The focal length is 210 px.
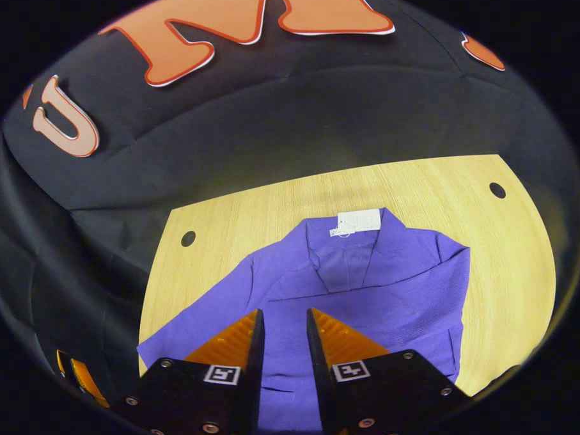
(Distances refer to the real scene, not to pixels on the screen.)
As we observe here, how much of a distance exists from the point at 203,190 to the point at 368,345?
21.36 inches

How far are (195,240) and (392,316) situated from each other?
49.5cm

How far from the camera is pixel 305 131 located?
1.159 feet

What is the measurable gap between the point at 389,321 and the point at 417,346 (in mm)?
75

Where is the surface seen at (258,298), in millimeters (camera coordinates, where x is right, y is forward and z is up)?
(-54, 337, -163)

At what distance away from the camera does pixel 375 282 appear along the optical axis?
301mm

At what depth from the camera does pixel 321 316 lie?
0.12 metres

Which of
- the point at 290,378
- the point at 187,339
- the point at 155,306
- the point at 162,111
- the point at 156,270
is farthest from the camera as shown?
the point at 156,270

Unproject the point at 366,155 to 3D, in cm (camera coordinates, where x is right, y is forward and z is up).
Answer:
(17.4, 42.9, 16.1)

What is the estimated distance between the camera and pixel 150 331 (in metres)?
0.36

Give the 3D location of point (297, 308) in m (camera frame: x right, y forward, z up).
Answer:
(0.014, 0.309, -0.168)

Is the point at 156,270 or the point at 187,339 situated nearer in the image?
the point at 187,339

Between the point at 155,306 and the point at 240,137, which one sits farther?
the point at 155,306

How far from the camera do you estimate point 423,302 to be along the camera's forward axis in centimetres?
25.0

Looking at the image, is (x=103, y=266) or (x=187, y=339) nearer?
(x=187, y=339)

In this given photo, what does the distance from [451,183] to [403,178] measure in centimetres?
13.3

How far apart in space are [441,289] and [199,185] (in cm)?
59.1

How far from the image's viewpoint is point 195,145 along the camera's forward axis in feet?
1.16

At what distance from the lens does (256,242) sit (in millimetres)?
445

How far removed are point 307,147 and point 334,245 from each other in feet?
0.75

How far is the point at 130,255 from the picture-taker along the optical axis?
2.190 feet

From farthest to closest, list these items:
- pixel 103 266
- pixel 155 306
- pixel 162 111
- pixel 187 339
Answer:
1. pixel 103 266
2. pixel 155 306
3. pixel 187 339
4. pixel 162 111

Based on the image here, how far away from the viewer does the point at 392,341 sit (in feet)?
0.74
